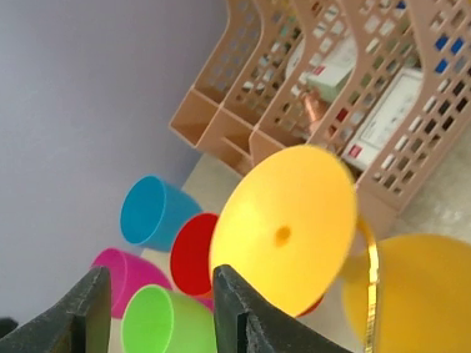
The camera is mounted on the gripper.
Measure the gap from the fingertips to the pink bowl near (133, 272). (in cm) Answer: 41.5
